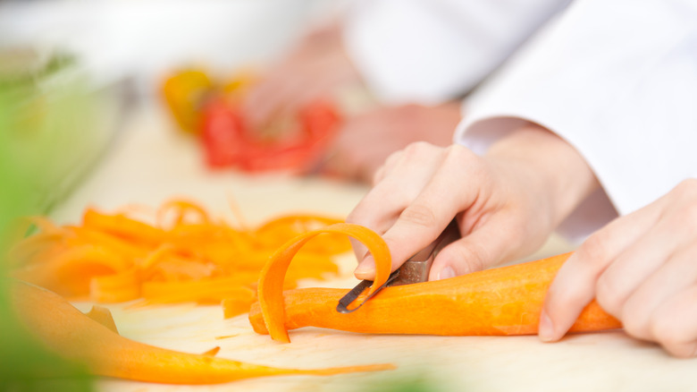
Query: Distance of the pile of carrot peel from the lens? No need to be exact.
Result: ~0.57 m.
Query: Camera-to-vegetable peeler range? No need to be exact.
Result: ~0.47 m.
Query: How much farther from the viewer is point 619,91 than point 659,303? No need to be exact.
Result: ~0.13 m.
